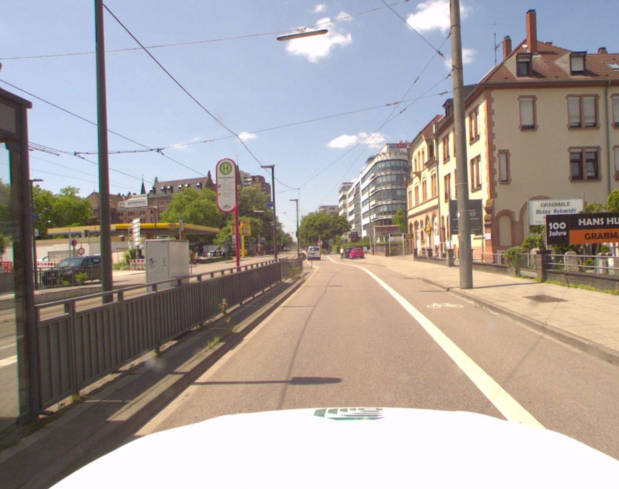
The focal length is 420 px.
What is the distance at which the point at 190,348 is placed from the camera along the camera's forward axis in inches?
240

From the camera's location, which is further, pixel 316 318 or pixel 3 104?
pixel 316 318

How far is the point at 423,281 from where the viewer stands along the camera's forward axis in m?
17.9

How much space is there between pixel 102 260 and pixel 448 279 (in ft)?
45.5

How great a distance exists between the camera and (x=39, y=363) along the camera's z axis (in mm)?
3698

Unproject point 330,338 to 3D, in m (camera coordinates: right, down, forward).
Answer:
(0.38, 1.55, 7.03)

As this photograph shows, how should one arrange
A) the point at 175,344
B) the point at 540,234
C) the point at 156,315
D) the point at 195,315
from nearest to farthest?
the point at 156,315
the point at 175,344
the point at 195,315
the point at 540,234

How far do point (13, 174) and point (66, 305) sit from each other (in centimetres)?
126

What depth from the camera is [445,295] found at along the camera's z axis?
12467 mm

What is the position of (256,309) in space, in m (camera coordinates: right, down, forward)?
(-1.17, 1.48, 9.93)

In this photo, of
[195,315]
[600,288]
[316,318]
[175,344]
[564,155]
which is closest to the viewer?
[175,344]

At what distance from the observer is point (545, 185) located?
25.9 m

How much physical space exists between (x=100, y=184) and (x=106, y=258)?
0.82 metres

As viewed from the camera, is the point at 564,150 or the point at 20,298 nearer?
the point at 20,298

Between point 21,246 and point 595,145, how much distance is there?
101ft

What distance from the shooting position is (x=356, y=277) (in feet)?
67.2

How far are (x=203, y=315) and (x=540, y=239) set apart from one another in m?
13.3

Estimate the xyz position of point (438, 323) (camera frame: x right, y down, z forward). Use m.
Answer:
(2.52, 1.50, 7.95)

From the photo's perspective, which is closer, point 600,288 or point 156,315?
point 156,315

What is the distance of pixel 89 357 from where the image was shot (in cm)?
439

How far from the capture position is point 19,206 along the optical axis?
11.7 feet

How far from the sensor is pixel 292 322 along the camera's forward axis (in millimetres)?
8658

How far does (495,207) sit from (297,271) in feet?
43.8
